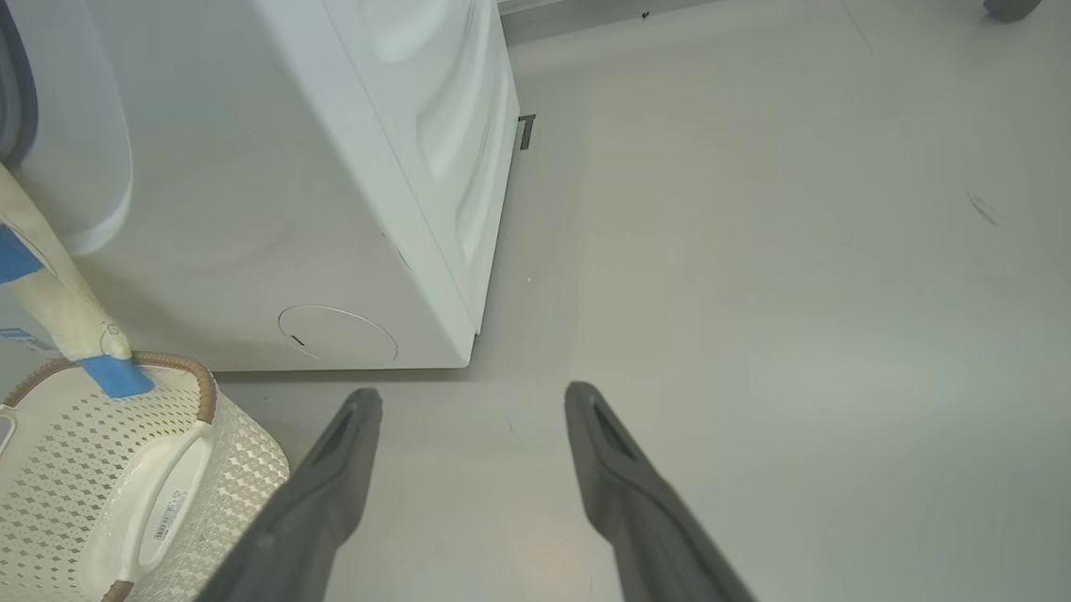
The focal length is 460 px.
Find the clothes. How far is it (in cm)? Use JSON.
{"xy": [13, 274], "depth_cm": 33.9}
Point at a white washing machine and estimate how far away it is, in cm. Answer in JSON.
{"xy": [268, 189], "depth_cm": 28.4}
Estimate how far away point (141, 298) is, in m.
0.419
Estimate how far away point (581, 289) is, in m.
0.496
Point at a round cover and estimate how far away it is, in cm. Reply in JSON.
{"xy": [337, 333], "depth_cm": 42.3}
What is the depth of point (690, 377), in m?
0.408
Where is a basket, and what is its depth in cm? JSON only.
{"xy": [60, 444], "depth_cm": 48.8}
